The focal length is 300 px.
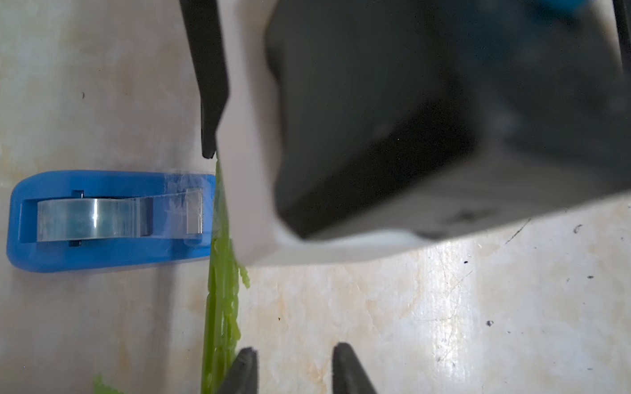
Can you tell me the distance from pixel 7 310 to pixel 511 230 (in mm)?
356

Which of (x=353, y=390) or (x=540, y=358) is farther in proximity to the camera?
(x=540, y=358)

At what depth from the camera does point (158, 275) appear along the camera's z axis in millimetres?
201

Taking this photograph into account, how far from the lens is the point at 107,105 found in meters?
0.217

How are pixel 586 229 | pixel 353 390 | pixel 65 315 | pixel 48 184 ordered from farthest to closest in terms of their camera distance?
pixel 586 229 → pixel 65 315 → pixel 48 184 → pixel 353 390

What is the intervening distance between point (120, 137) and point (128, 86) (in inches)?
1.51

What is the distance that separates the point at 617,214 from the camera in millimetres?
228

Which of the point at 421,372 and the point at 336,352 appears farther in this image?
the point at 421,372

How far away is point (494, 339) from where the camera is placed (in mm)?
210

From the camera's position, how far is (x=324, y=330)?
204 millimetres

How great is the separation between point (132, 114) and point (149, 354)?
0.534ft

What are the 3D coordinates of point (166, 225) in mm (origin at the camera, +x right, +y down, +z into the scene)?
(-91, 16, 175)

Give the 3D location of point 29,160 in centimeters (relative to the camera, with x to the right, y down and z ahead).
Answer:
(-21.5, -2.6, 20.7)

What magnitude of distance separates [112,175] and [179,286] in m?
0.082

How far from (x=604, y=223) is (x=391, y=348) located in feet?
0.561

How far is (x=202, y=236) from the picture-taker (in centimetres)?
17.0

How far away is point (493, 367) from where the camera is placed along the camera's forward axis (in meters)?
0.207

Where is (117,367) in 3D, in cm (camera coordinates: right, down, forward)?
(-13.3, 10.7, 19.1)

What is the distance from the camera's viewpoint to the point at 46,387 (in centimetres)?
18.6

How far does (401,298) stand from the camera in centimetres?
21.0

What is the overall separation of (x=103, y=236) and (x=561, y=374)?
29.3 centimetres

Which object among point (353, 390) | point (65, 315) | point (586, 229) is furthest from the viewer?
point (586, 229)
